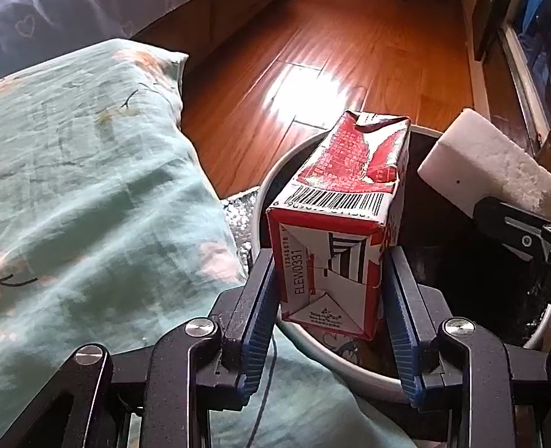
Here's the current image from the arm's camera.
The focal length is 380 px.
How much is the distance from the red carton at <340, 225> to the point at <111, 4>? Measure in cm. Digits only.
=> 71.4
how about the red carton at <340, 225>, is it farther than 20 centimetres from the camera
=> No
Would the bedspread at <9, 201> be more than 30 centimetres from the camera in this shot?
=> No
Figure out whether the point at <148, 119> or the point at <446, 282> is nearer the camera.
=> point at <148, 119>
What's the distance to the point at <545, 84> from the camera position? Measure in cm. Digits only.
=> 55.1
